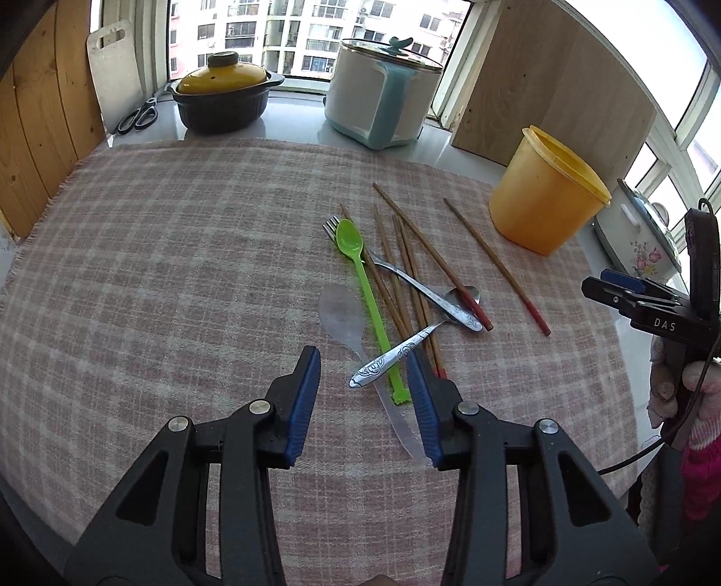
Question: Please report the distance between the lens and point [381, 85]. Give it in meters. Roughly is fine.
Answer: 0.30 meters.

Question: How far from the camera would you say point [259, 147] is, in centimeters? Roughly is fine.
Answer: 33 centimeters.

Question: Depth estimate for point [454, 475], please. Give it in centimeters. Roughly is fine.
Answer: 17 centimeters.

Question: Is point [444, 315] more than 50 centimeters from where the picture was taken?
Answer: No.

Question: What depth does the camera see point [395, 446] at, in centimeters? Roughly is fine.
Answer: 18 centimeters.

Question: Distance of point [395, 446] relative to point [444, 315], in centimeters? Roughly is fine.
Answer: 13 centimeters.

